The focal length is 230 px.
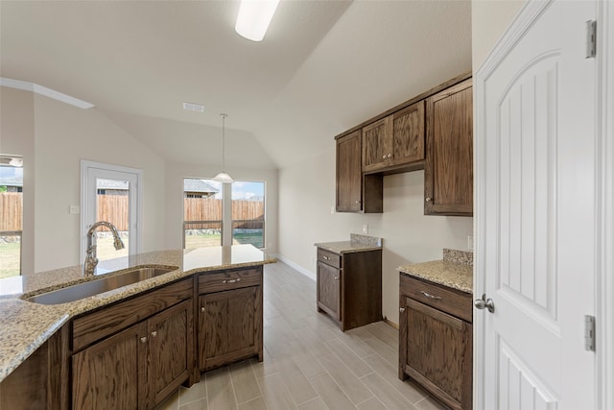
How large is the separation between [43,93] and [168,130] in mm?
1557

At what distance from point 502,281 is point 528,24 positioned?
1.01 m

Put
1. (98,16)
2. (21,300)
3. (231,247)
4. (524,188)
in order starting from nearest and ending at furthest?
(524,188), (21,300), (98,16), (231,247)

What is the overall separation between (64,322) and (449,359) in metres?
2.16

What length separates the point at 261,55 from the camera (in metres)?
2.23

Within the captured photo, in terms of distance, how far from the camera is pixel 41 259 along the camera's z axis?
3.00 m

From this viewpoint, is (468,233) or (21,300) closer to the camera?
(21,300)

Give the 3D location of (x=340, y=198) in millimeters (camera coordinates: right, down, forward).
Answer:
(448, -91, 3160)

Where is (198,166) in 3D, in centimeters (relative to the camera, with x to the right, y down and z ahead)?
(-260, -92, 558)

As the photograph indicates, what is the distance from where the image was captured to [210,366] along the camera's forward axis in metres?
1.90

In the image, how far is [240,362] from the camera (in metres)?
2.12

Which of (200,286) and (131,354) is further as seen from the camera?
(200,286)

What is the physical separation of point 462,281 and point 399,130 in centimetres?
141

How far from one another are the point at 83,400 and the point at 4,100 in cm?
366

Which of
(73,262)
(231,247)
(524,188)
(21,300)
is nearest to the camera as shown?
(524,188)

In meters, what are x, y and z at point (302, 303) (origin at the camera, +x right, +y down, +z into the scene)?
(-0.06, 1.44, 3.41)

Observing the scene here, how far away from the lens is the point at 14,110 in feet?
9.17

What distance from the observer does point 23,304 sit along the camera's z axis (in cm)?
111

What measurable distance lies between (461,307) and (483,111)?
3.84 feet

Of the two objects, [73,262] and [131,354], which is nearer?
[131,354]

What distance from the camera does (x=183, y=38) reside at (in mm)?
2010

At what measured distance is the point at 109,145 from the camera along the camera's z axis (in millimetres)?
3912

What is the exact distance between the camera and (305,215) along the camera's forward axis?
4.87 metres
